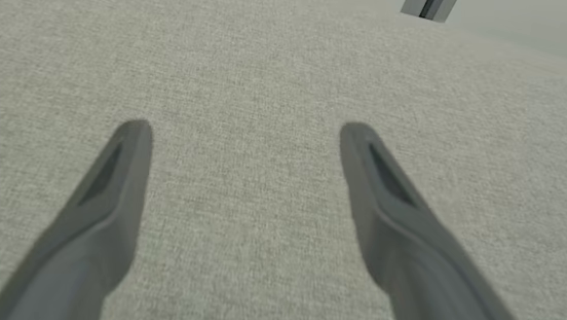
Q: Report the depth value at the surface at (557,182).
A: 26.6 centimetres
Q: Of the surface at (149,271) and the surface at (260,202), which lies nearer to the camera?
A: The surface at (149,271)
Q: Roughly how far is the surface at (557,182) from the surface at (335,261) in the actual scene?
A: 14.4 centimetres
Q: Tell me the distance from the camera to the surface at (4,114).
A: 20.4 centimetres
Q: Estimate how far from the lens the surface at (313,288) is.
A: 18.5 centimetres
